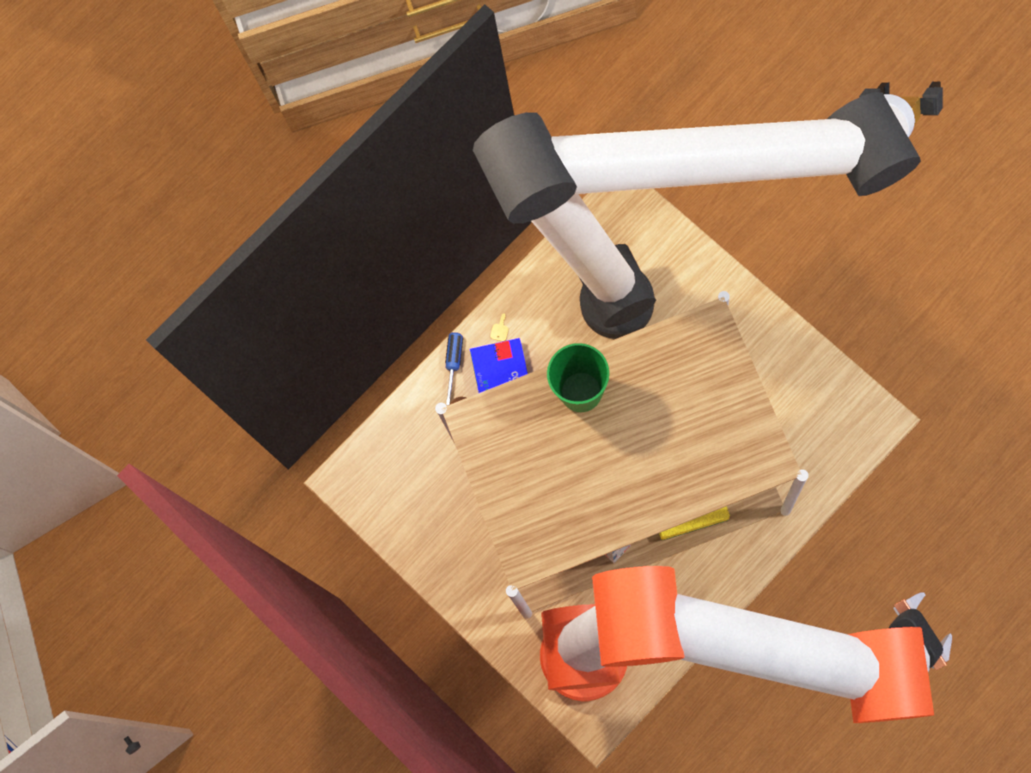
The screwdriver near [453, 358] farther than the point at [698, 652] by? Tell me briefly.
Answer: That's about 0.60 m.
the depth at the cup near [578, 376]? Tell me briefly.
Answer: Somewhere near 2.33 m.
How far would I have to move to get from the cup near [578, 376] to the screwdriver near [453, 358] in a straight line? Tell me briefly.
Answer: approx 0.35 m
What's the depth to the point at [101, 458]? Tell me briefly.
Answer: Approximately 3.55 m.
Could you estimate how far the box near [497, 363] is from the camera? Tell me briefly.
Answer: Somewhere near 2.62 m.
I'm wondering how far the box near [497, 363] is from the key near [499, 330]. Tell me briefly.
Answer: Somewhere around 0.06 m.
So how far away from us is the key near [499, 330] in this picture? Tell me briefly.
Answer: About 2.66 m.
